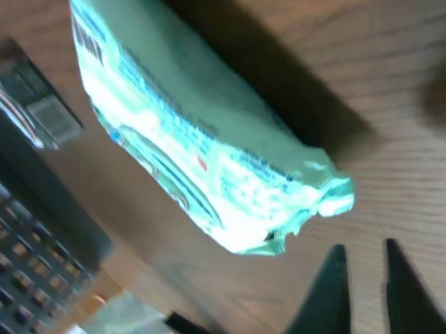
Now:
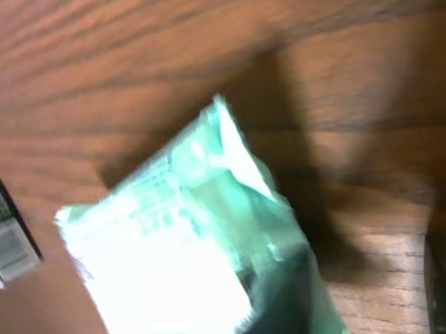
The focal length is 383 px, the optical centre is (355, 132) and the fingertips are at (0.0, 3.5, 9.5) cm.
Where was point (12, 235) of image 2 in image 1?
[54, 108]
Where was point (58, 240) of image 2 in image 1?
[87, 108]
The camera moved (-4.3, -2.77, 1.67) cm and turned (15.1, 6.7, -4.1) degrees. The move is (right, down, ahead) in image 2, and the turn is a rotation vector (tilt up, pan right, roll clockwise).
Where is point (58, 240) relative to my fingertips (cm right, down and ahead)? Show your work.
Match in image 1: (87, 108)
Lens distortion: small
Without the rotation = (87, 108) rotated by (-15.1, -6.7, 4.1) degrees = (9, 189)
Disparity in y = 189 − 240 = -51 px
Pixels from centre = 189 − 132 = 57 px
Depth = (focal length × move down − pixels from centre × move ahead) ÷ disparity = (383 × (-2.77) − 57 × 1.67) ÷ (-51) = (-1060.91 − 95.19) ÷ (-51) = -1156.1 ÷ (-51) = 22.7 cm
Right of the camera ≈ -17.9 cm
Down from the camera ≈ 6.5 cm
From the fingertips = (right, down, depth) − fingertips = (-17.9, 6.5, 22.7) − (0.0, 3.5, 9.5) = (-17.9, 3.0, 13.2) cm
Between the fingers? no
